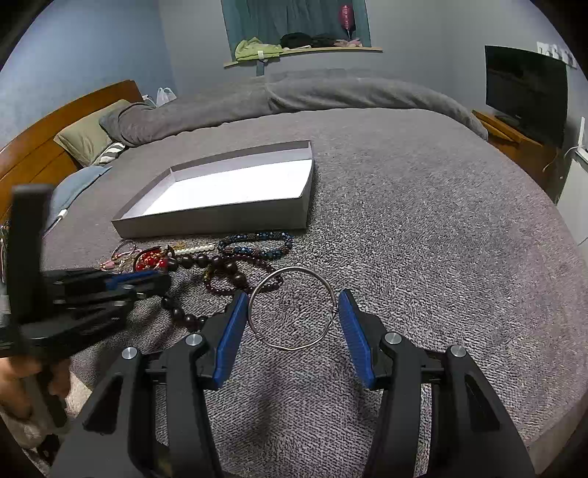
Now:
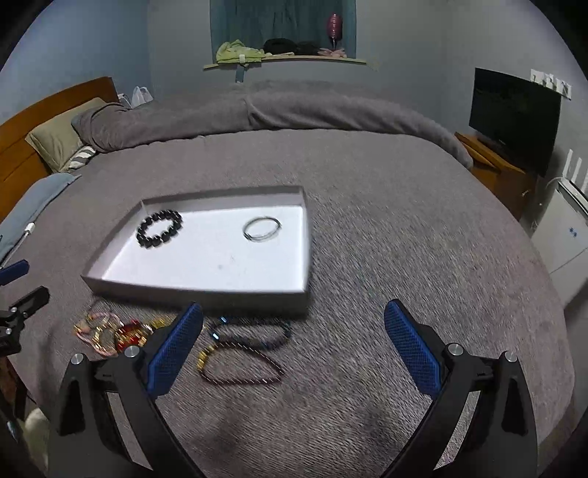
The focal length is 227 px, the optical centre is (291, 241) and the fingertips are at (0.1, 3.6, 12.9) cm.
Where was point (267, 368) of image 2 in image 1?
[266, 276]
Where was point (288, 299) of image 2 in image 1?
[289, 213]
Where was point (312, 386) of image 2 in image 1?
[308, 292]
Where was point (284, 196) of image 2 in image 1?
[296, 151]
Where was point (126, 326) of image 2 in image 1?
[146, 253]
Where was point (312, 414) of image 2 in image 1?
[306, 322]
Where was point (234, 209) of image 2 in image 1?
[252, 166]
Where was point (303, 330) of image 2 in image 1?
[303, 241]
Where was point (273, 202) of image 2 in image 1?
[286, 157]
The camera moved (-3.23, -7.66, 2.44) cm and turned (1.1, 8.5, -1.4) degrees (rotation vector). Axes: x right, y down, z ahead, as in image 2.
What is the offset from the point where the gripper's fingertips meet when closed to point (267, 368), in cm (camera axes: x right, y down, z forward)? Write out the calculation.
Same point in image 1: (266, 276)
Lens distortion: too large to triangulate
Depth by eye ≈ 17.5 cm
Right of the camera ≈ -2.1 cm
Down from the camera ≈ 11.2 cm
Offset = (right, down, depth) - fingertips = (-2.1, 11.2, 17.5) - (0.1, 3.6, 12.9) = (-2.2, 7.6, 4.6) cm
Between the fingers? no
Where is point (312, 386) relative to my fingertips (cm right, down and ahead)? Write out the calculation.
Same point in image 1: (308, 292)
Lens distortion: too large to triangulate
Depth by eye ≈ 16.2 cm
Right of the camera ≈ 1.8 cm
Down from the camera ≈ 12.3 cm
Offset = (right, down, depth) - fingertips = (1.8, 12.3, 16.2) - (0.1, 3.6, 12.9) = (1.7, 8.7, 3.3) cm
Between the fingers? no
